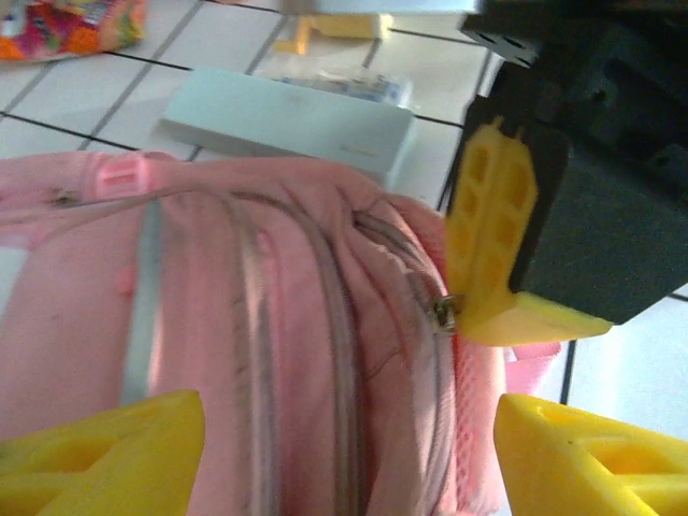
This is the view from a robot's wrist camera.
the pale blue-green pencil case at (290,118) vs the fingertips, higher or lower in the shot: higher
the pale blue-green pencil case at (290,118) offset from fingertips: left 42 millimeters; up 25 millimeters; forward 267 millimeters
